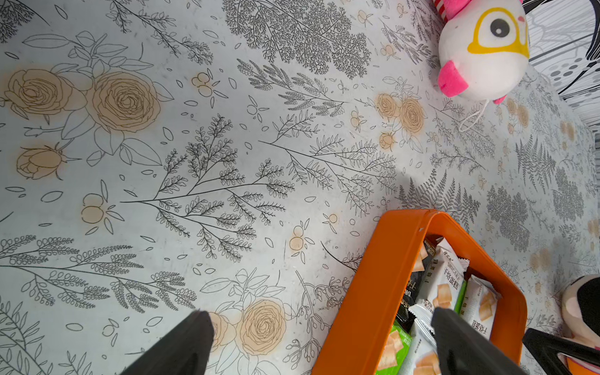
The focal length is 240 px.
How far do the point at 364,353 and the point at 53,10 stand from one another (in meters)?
0.293

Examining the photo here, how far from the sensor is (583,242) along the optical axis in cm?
46.1

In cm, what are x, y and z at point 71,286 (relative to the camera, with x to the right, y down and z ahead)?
(-13.4, 5.5, 15.2)

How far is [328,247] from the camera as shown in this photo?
0.221 meters

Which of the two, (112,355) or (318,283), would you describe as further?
(318,283)

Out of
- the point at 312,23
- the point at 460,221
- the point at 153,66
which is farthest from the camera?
the point at 460,221

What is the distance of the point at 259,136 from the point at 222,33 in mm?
83

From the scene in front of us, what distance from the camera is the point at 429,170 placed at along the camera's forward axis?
0.934ft

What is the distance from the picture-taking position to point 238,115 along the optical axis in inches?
7.82

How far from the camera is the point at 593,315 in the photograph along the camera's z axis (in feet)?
1.098

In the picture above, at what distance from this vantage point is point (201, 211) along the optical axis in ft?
0.599

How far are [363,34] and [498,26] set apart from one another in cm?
14.8

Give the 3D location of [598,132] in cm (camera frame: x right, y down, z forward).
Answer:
(77.1, -13.3, 55.5)

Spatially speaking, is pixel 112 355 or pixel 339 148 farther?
pixel 339 148

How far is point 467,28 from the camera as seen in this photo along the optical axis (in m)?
0.254

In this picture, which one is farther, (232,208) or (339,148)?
(339,148)

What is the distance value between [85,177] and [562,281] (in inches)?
26.98

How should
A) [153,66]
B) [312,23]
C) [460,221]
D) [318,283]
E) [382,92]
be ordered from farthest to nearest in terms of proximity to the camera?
[460,221], [382,92], [312,23], [318,283], [153,66]

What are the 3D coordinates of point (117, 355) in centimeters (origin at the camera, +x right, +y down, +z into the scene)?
(-11.2, 9.7, 15.7)

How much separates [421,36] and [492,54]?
0.294ft

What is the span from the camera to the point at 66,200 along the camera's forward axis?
0.154 meters

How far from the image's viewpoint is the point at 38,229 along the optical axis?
149mm

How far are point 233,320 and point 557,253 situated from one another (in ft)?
1.877
